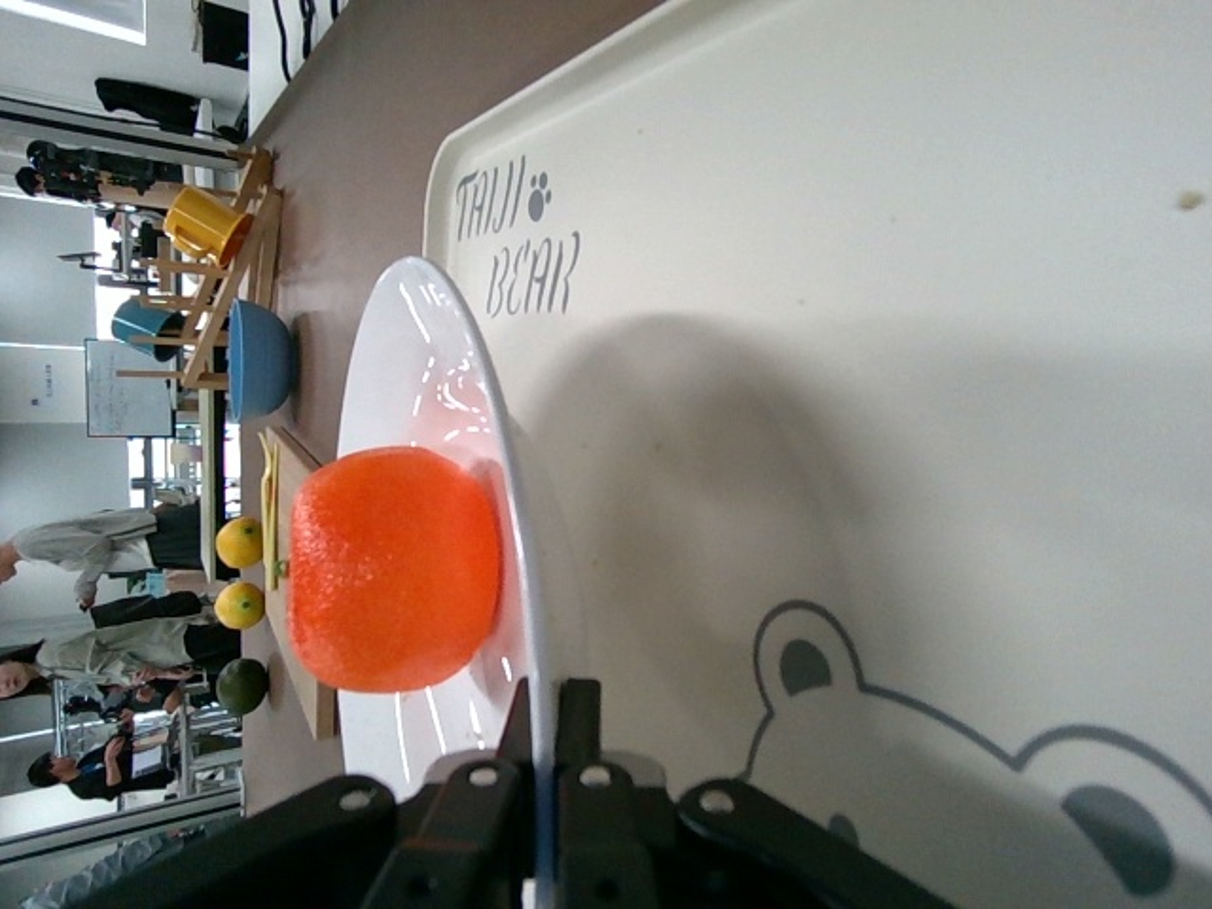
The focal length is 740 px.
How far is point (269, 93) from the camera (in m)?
0.925
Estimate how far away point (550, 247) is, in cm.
28.2
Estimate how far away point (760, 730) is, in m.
0.184
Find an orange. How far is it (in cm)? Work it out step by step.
Pixel: (392, 525)
Opposite edges: (394, 447), (394, 690)
Span in the image = 690 - 447 = 243 px
True span ≈ 6.8 cm
Depth = focal length * true span / span in the image = 740 * 6.8 / 243 = 20.7 cm
